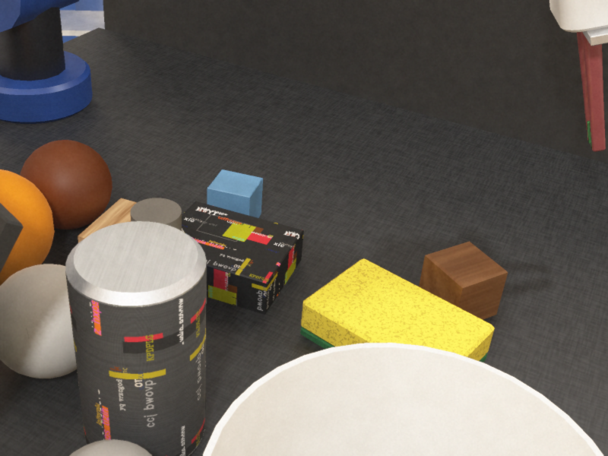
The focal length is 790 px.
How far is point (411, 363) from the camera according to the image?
380 mm

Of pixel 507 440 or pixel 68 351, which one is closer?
pixel 507 440

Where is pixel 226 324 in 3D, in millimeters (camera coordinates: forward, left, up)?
(523, 51, -64)

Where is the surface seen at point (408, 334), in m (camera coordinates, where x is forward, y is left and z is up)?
(0.485, -0.064, -0.065)

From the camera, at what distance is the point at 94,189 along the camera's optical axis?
0.570 metres

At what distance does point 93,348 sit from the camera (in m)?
0.371

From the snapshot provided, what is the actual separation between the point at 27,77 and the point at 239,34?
0.864ft

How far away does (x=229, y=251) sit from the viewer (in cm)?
54.4

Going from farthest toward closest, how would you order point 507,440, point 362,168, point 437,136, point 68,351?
1. point 437,136
2. point 362,168
3. point 68,351
4. point 507,440

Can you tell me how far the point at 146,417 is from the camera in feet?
1.284

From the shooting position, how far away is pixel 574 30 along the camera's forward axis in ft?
1.603

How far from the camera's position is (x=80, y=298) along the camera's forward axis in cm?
35.8

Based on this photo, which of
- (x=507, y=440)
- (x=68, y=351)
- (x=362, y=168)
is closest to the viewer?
(x=507, y=440)

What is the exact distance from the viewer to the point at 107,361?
1.218ft

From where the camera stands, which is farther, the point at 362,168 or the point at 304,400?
the point at 362,168

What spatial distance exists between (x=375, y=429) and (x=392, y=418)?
12mm

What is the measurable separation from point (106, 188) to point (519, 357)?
316 millimetres

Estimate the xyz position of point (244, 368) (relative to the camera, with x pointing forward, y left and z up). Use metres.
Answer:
(0.490, 0.037, -0.088)

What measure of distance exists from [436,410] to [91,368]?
0.559 ft

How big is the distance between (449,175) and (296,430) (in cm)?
38.5

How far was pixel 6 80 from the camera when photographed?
28.73 inches

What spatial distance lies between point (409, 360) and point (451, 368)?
0.020 metres
